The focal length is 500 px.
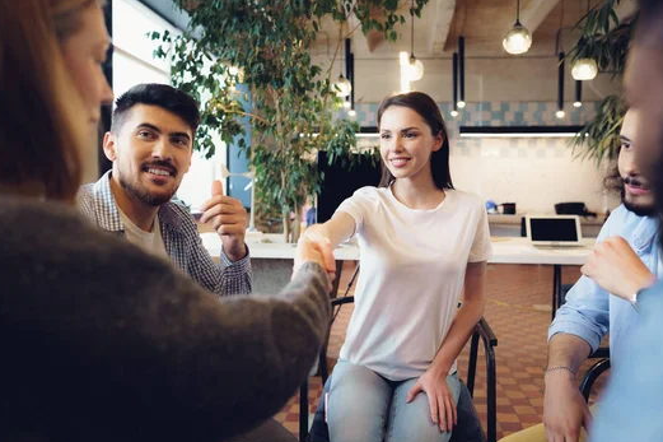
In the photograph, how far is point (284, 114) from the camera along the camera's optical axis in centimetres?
343

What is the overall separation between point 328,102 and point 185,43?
1.12m

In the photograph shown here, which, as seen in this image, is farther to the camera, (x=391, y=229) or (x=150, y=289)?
(x=391, y=229)

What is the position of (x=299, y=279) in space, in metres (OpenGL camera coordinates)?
(-0.05, -0.10, -0.84)

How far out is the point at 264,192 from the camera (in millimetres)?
3602

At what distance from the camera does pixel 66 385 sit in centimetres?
53

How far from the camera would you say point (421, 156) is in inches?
73.8

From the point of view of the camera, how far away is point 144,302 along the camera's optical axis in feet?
1.79

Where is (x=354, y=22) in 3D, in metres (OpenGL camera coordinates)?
(0.37, 3.18, -7.97)

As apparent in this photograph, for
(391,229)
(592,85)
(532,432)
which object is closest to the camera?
(532,432)

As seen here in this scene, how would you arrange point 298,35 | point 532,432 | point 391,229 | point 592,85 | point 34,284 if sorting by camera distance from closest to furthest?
point 34,284 → point 532,432 → point 391,229 → point 298,35 → point 592,85

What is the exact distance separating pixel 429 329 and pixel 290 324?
1.09 meters

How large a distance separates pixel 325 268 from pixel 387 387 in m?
0.77

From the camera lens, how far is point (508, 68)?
31.6ft

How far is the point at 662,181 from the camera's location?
1.52 ft

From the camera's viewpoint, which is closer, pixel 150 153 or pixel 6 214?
pixel 6 214

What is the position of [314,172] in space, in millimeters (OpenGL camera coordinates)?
(-113, 335, -3462)

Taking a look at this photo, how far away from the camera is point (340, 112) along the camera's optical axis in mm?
9732

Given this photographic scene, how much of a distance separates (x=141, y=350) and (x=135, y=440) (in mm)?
115

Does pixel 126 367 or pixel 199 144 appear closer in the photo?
pixel 126 367

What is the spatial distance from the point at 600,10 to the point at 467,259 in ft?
8.16

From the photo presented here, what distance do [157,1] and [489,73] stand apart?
642 cm

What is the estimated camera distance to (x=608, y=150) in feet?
13.6
